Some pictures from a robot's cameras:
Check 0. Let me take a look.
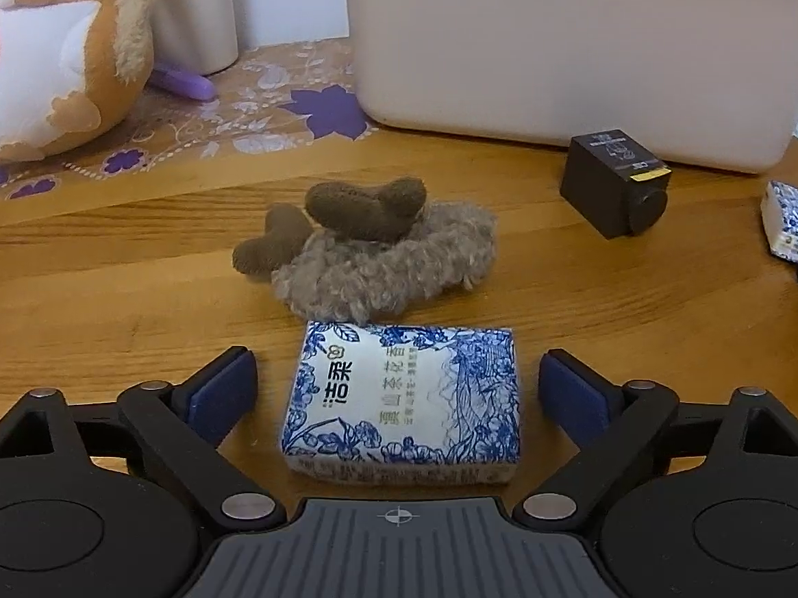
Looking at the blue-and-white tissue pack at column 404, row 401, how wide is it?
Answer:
It measures about 6.1 cm.
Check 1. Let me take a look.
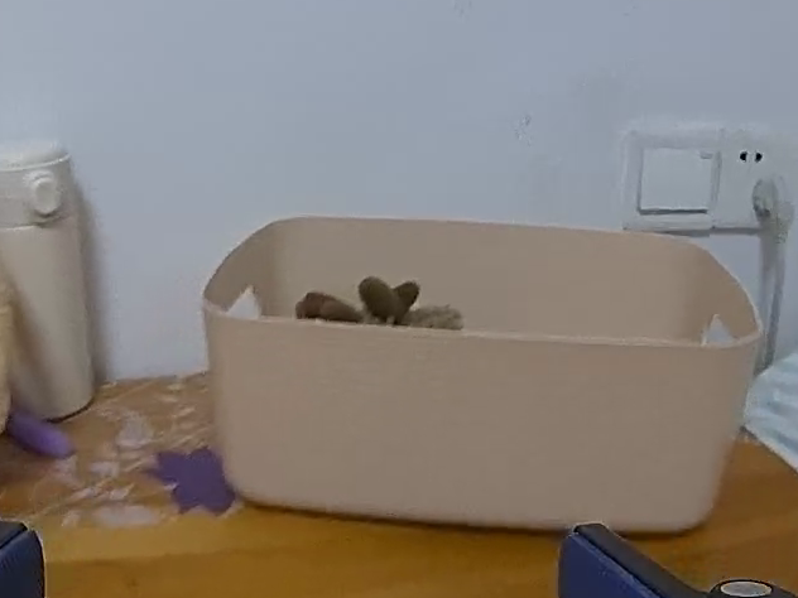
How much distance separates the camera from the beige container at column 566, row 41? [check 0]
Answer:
Depth: 22.3 cm.
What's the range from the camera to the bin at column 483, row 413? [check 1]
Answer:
Depth: 44.8 cm.
